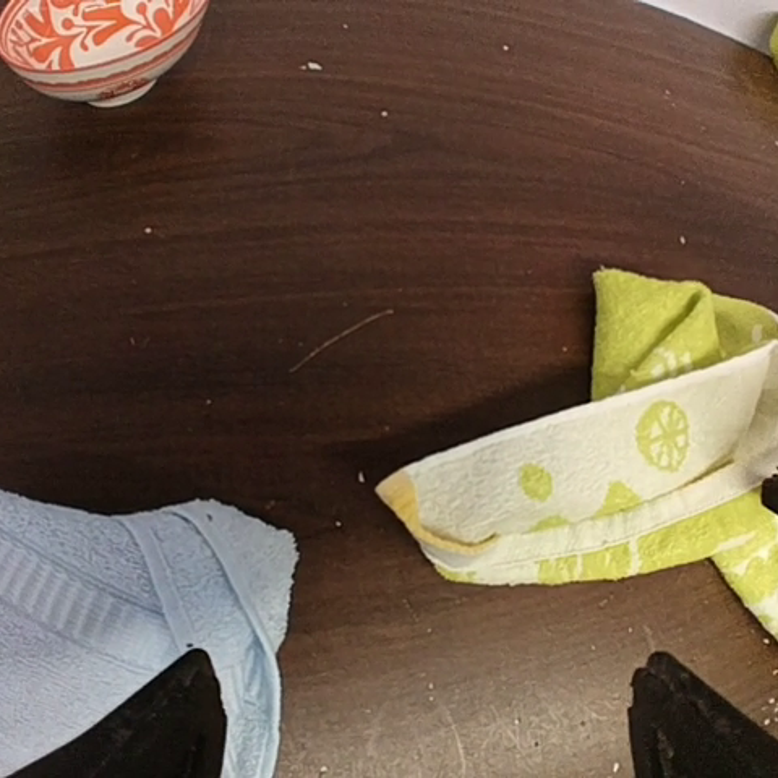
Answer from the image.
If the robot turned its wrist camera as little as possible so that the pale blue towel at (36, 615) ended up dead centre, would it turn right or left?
left

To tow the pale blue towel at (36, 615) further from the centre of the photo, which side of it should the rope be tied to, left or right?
left

